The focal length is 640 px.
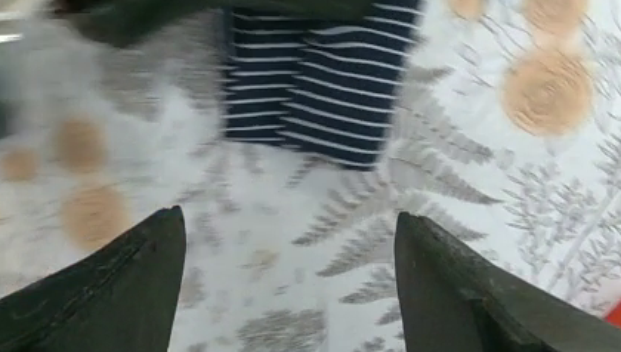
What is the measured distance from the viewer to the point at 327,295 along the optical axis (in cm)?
32.4

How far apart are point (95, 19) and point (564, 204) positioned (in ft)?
0.733

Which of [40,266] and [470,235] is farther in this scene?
[40,266]

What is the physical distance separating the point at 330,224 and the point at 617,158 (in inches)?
5.41

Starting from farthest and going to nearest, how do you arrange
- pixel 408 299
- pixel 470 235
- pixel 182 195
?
pixel 182 195, pixel 470 235, pixel 408 299

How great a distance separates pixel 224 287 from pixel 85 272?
23.5 cm

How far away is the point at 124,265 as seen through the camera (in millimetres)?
104

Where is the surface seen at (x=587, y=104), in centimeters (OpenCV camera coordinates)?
(12.8, -3.3, 29.5)

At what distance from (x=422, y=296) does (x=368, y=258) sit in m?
0.200

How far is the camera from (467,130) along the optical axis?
0.304 metres

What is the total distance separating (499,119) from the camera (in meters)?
0.302

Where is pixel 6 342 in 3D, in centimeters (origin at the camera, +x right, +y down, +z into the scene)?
(-3.5, 1.9, 7.2)

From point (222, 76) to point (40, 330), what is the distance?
25.3cm

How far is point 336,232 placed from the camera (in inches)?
12.59

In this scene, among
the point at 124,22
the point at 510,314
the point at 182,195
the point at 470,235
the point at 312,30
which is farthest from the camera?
the point at 182,195

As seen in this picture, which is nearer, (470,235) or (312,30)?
(312,30)

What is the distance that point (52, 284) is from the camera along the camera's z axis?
0.316 ft

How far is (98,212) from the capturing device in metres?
0.339

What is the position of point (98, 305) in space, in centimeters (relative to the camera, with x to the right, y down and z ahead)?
(-3.0, 1.8, 9.0)

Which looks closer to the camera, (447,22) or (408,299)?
(408,299)

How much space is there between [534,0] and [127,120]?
0.210m

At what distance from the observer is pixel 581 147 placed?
297 millimetres

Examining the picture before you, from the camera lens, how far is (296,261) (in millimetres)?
325
